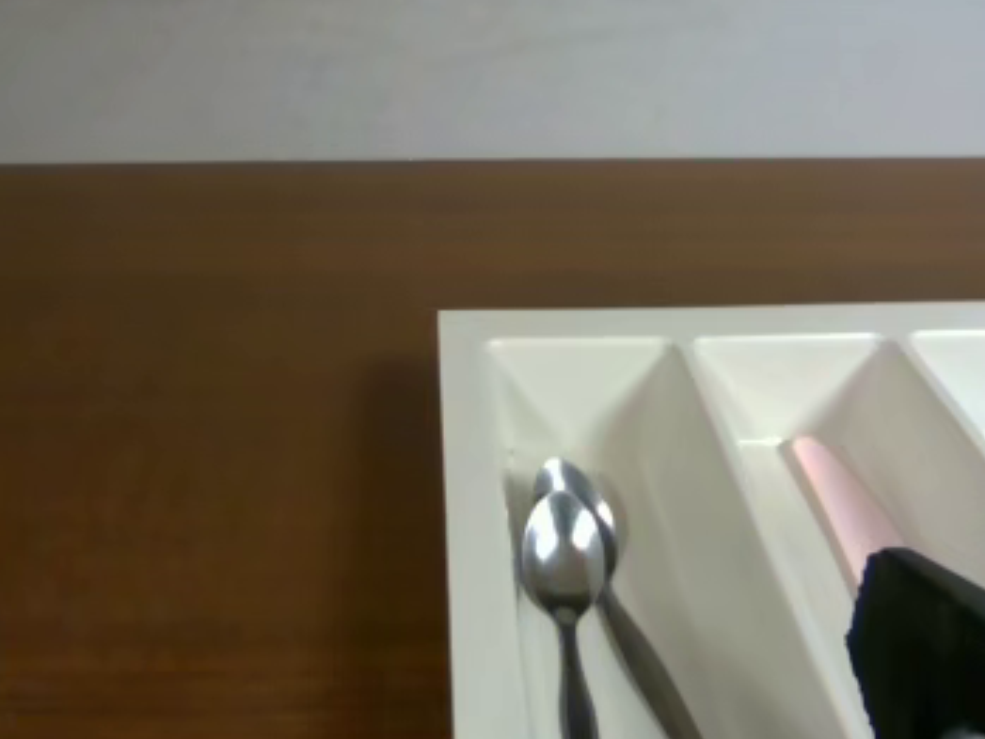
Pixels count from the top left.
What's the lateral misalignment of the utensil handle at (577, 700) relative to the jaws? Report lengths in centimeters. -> Right by 4.4 centimeters
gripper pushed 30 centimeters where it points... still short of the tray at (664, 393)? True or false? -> False
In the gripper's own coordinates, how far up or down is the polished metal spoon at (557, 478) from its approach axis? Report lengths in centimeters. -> Down by 12.6 centimeters
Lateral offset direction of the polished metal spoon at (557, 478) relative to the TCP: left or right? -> Right
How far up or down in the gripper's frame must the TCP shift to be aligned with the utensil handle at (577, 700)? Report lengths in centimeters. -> Down by 15.5 centimeters
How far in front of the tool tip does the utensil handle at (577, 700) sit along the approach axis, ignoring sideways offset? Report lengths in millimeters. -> About 114 millimeters
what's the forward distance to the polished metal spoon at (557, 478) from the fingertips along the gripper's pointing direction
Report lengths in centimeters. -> About 17.9 centimeters
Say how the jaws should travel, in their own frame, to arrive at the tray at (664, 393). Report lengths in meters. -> Right by 0.089 meters, down by 0.117 meters and forward by 0.218 meters
